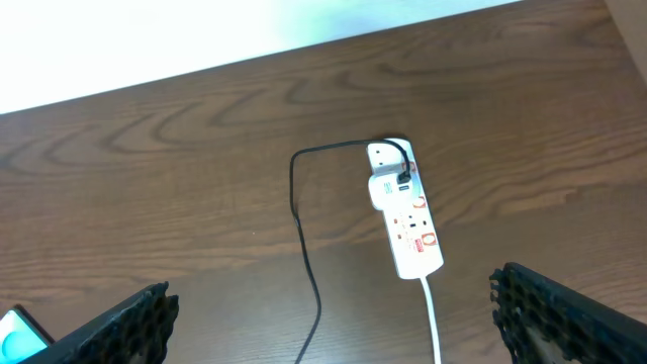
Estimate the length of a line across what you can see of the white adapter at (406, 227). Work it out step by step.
Physical size: about 29.1 cm
Endpoints: (383, 144), (439, 342)
Size in the image = sqrt((439 - 383)^2 + (342 - 144)^2) = 206 px
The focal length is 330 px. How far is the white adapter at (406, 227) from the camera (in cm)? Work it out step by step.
Distance = focal length * physical size / size in the image = 330 * 29.1 / 206 = 46.6 cm
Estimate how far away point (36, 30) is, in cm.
44.1
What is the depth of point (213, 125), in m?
0.558
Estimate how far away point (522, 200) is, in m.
0.487
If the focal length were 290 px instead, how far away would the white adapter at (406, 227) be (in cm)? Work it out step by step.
Distance = focal length * physical size / size in the image = 290 * 29.1 / 206 = 41.0 cm
